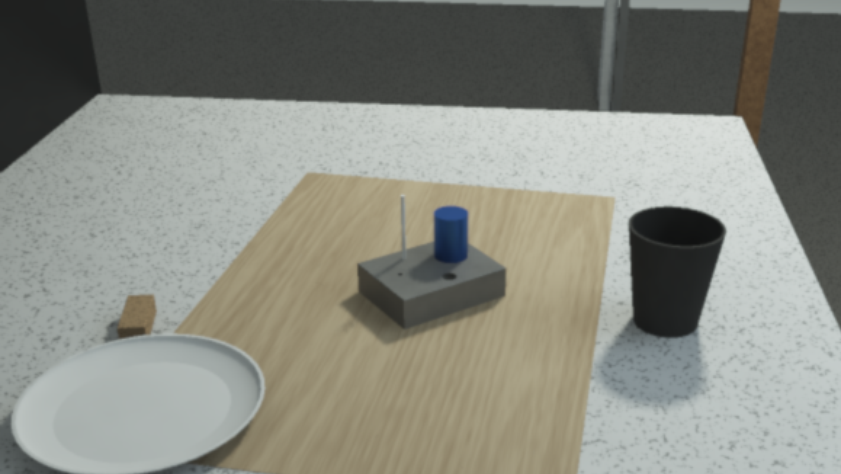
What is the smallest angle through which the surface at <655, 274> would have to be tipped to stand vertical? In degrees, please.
8 deg
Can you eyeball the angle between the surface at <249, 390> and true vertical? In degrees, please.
68 deg
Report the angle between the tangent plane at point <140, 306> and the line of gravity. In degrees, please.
89 deg
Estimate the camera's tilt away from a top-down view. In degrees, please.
64 deg
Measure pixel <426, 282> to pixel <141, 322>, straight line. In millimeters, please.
270 millimeters
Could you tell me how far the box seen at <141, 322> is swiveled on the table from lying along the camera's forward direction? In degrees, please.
5 deg
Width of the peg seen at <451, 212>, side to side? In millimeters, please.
35 millimeters
